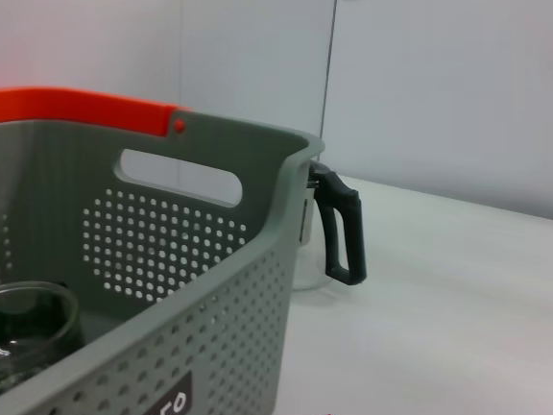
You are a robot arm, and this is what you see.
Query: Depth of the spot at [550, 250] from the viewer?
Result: 739 millimetres
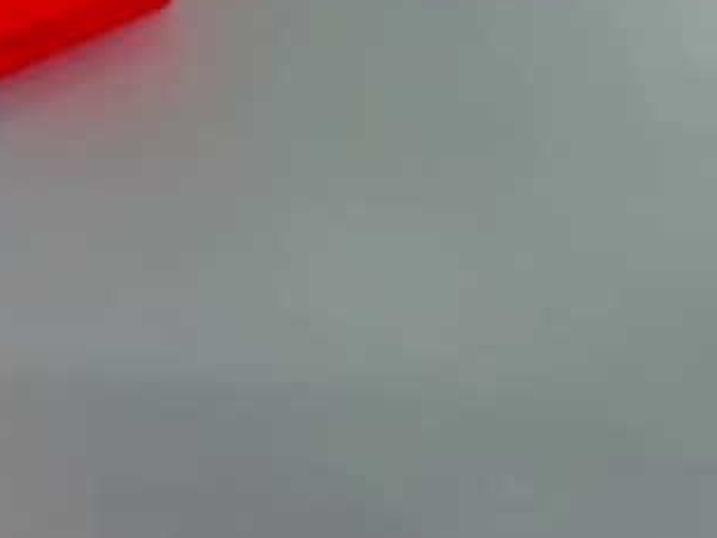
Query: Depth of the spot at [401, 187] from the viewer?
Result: 224 millimetres
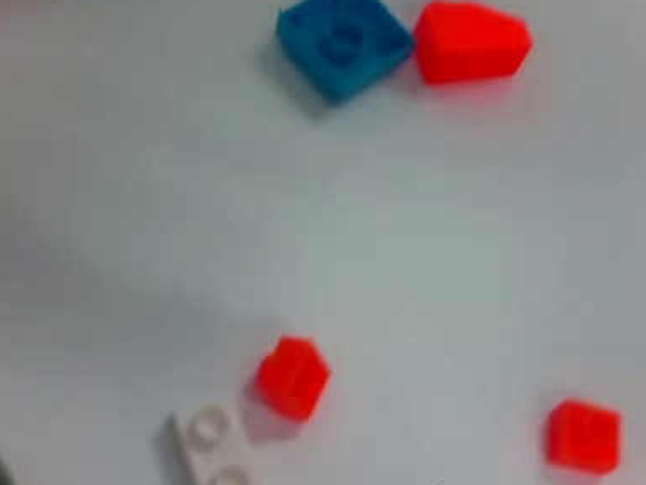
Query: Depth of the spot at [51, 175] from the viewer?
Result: 291 millimetres
